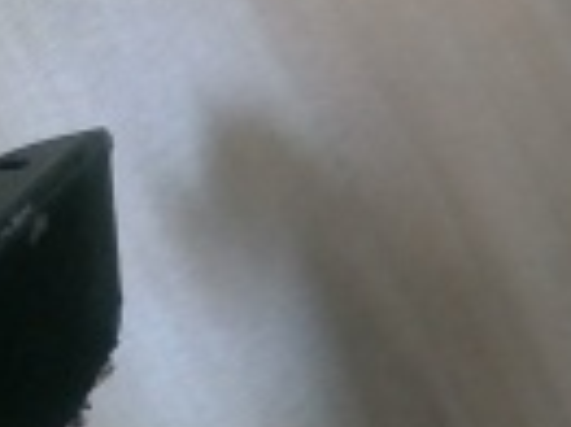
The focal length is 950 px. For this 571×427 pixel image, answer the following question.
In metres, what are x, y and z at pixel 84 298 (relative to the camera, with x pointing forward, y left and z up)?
(0.094, 0.019, -0.008)

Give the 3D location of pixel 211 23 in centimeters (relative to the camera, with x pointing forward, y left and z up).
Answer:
(12.3, 0.9, 2.5)

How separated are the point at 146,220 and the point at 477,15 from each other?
51 mm

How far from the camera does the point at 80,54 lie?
12.6 centimetres

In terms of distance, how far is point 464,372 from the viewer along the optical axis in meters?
0.124

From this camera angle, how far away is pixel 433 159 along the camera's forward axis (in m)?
0.120

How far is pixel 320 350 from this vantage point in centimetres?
12.6

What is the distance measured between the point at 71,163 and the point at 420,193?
48 millimetres

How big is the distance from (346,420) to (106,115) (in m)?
0.051

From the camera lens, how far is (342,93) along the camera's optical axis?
4.77 inches

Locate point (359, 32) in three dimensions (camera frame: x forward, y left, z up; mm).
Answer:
(120, -10, 23)

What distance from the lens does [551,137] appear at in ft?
0.385

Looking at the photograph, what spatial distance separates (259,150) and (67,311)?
41 millimetres

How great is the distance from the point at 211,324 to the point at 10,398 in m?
0.050

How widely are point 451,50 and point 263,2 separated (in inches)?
0.98

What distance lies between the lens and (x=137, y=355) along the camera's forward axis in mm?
130

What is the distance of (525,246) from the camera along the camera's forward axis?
12.0 centimetres

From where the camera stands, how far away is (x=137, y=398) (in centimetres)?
13.1
